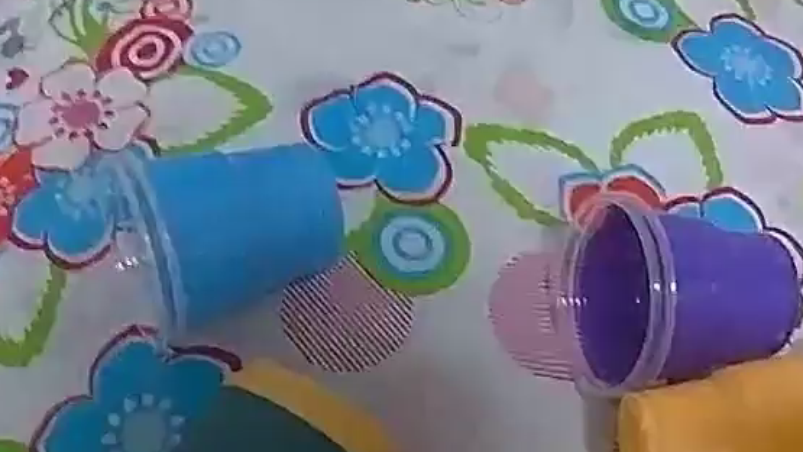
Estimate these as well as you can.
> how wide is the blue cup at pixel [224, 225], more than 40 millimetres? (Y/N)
Y.
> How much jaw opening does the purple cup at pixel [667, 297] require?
63 millimetres.
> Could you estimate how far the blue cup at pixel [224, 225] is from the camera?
325 millimetres.
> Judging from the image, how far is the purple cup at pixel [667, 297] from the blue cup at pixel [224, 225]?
164 millimetres.
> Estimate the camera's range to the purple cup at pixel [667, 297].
303 millimetres.
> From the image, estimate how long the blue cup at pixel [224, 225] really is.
88 millimetres.
